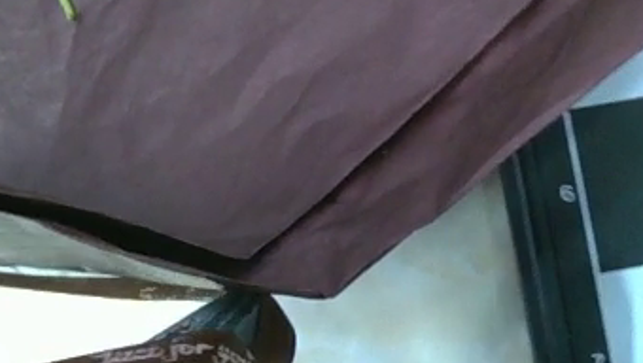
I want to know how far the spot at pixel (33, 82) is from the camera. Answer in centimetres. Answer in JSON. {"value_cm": 20.2}
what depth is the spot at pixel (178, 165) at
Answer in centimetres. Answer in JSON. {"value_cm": 18.7}
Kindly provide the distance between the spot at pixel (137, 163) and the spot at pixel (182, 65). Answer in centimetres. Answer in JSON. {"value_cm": 2.4}
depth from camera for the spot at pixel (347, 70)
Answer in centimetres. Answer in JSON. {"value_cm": 17.6}
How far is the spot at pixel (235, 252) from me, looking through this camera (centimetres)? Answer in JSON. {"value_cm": 18.2}
